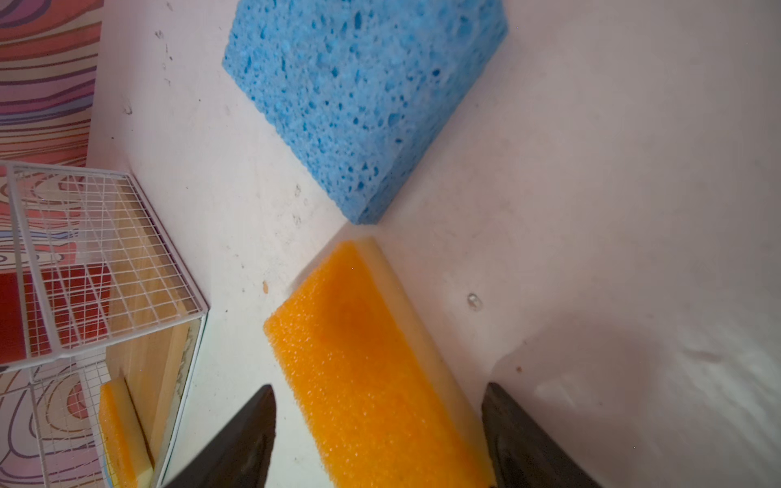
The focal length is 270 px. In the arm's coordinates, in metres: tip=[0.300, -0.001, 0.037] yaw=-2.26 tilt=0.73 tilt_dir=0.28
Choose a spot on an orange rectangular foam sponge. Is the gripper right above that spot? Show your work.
Orange rectangular foam sponge: pixel (389, 414)
Spot straight below the gripper: (375, 395)
Error right in the picture ≈ 0.005 m
Error up in the picture ≈ -0.004 m
Picture right, in the arm's axes = (cos(yaw), sin(yaw)) = (cos(-2.26), sin(-2.26)) = (-0.636, -0.772)
Picture up, in the arm's axes = (-sin(yaw), cos(yaw)) = (0.772, -0.636)
Move = error right * picture right + error up * picture up = 0.005 * (-0.636, -0.772) + (-0.004) * (0.772, -0.636) = (-0.006, -0.001) m
Goal = tip + move = (0.300, -0.001) + (-0.006, -0.001) = (0.294, -0.002) m
Distance to move = sqrt((-0.006)^2 + (-0.001)^2) = 0.006 m
Lined up (within 0.02 m)? 0.006 < 0.02, so yes
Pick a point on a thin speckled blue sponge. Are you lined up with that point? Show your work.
Thin speckled blue sponge: pixel (359, 73)
Spot straight below the gripper: (375, 395)
Error right in the picture ≈ -0.010 m
Error up in the picture ≈ 0.105 m
Picture right, in the arm's axes = (cos(yaw), sin(yaw)) = (cos(-2.26), sin(-2.26)) = (-0.636, -0.772)
Picture up, in the arm's axes = (-sin(yaw), cos(yaw)) = (0.772, -0.636)
Move = error right * picture right + error up * picture up = -0.010 * (-0.636, -0.772) + 0.105 * (0.772, -0.636) = (0.087, -0.059) m
Goal = tip + move = (0.300, -0.001) + (0.087, -0.059) = (0.387, -0.060) m
Distance to move = sqrt(0.087^2 + (-0.059)^2) = 0.105 m
Lined up (within 0.02 m)? 0.105 >= 0.02, so no
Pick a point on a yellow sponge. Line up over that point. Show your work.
Yellow sponge: pixel (123, 443)
Spot straight below the gripper: (375, 395)
Error right in the picture ≈ -0.335 m
Error up in the picture ≈ -0.171 m
Picture right, in the arm's axes = (cos(yaw), sin(yaw)) = (cos(-2.26), sin(-2.26)) = (-0.636, -0.772)
Picture up, in the arm's axes = (-sin(yaw), cos(yaw)) = (0.772, -0.636)
Move = error right * picture right + error up * picture up = -0.335 * (-0.636, -0.772) + (-0.171) * (0.772, -0.636) = (0.081, 0.367) m
Goal = tip + move = (0.300, -0.001) + (0.081, 0.367) = (0.381, 0.366) m
Distance to move = sqrt(0.081^2 + 0.367^2) = 0.376 m
Lined up before the move (within 0.02 m)? 0.376 >= 0.02, so no
